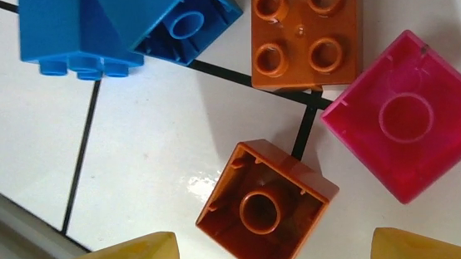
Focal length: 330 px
Operator: Sweeping the pink lego near (413, 126) farther from the studs-up orange lego near (304, 27): fingers go on which side of the pink lego near (413, 126), left or right, in the camera view?
Robot: left
Operator: Suppose the pink lego near (413, 126) gets nudged to the left in the picture; would it end up more centred?
Robot: yes
Operator: Viewing this photo on a small screen that starts at the top and scrolls down, which of the upside-down orange lego near (268, 211) or the studs-up orange lego near (304, 27) comes into view last?
Robot: the upside-down orange lego
Operator: If a marble started at the studs-up orange lego near (304, 27) and rolled straight toward the left edge of the photo, would it cross the photo's centre line?
Robot: yes
Operator: Suppose the wrist-camera picture is spun 180 degrees. Of the studs-up orange lego near (304, 27) or the pink lego near (413, 126), which ends up closer to the image's bottom?
Robot: the studs-up orange lego
